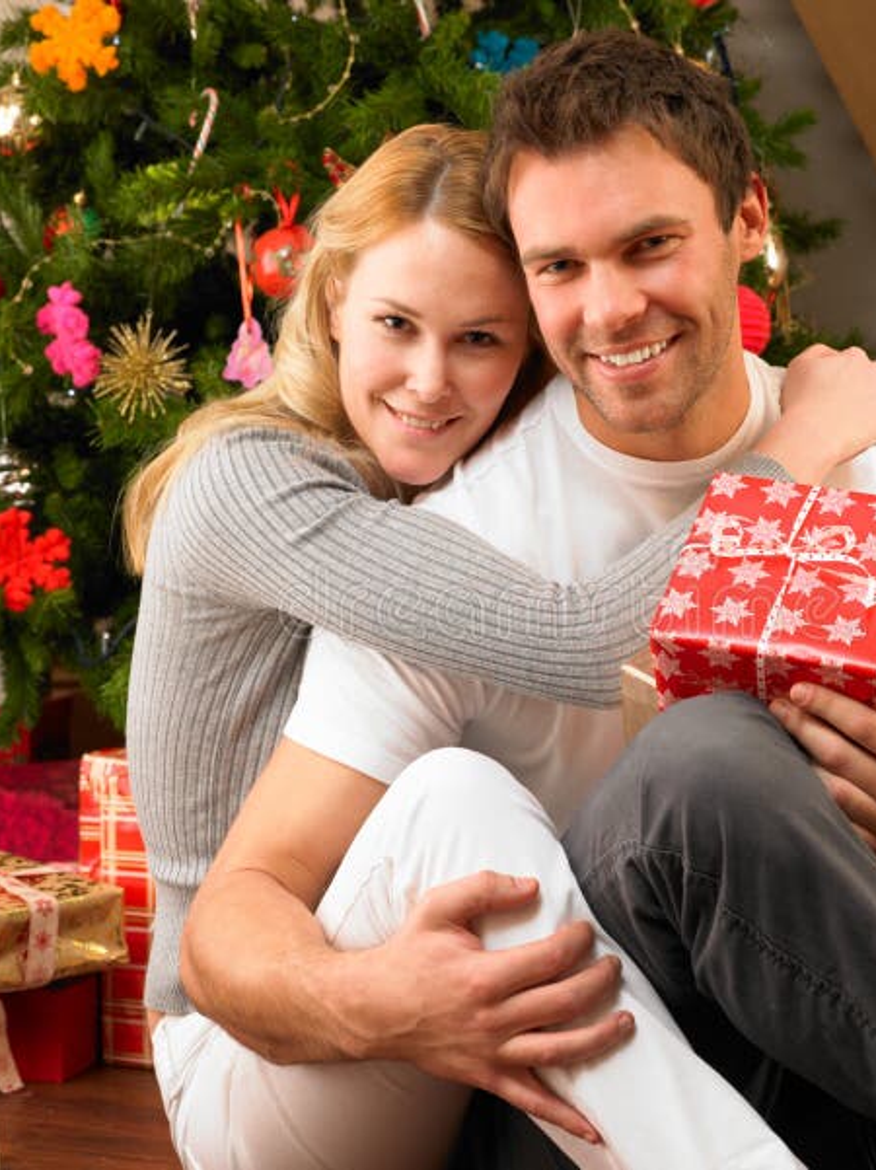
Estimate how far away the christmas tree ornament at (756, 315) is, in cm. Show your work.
Edge pixels: (750, 287), (756, 355)
Actual size ~ 7.8 cm
Apparent size = sqrt((756 - 750)**2 + (355 - 287)**2) = 68 px
Focal length ~ 1920 px
Distance = focal length * actual size / apparent size = 1920 * 7.8 / 68 = 220.2 cm
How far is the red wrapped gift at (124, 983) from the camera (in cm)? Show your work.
Edge pixels: (102, 751), (140, 1068)
Actual size ~ 33.9 cm
Apparent size = sqrt((140 - 102)**2 + (1068 - 751)**2) = 319 px
Distance = focal length * actual size / apparent size = 1920 * 33.9 / 319 = 204.0 cm
